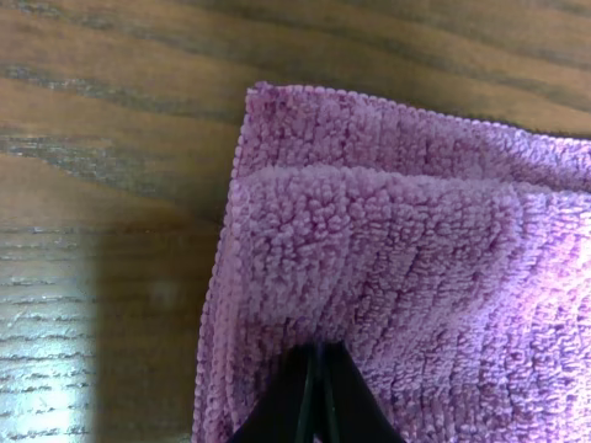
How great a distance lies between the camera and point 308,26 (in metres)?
0.094

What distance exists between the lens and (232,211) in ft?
0.284

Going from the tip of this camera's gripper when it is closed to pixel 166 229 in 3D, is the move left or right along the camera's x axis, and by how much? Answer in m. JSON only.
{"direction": "left", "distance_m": 0.032}

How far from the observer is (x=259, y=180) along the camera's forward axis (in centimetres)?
8.6

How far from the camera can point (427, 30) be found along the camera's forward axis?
10.1cm

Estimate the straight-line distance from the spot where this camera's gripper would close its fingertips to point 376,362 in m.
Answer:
0.016

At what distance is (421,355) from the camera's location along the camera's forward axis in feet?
0.321

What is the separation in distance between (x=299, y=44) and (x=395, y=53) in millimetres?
25

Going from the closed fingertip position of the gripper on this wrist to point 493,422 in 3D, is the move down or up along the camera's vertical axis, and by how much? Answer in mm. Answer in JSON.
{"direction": "down", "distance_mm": 20}

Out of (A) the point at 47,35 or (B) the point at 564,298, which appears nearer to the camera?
(A) the point at 47,35

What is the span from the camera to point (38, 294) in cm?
8.5

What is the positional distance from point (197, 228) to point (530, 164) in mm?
88

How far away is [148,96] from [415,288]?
7.4 cm

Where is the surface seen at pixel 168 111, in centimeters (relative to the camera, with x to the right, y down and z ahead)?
(-2.8, -2.4, 8.9)

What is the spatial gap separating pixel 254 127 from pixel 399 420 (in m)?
0.081

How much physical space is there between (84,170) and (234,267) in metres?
0.037

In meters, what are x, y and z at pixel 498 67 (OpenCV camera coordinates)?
(0.055, -0.042, 0.106)

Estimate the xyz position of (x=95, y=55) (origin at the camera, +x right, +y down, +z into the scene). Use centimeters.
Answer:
(-4.2, -3.4, 8.5)

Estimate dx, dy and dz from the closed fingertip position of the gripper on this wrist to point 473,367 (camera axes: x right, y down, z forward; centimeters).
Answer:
(4.3, 0.4, 0.7)

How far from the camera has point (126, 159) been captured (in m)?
0.087

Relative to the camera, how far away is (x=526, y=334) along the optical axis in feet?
0.339

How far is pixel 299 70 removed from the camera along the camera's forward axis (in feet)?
0.309

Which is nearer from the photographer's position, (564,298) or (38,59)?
(38,59)

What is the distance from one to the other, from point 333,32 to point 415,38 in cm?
2.2
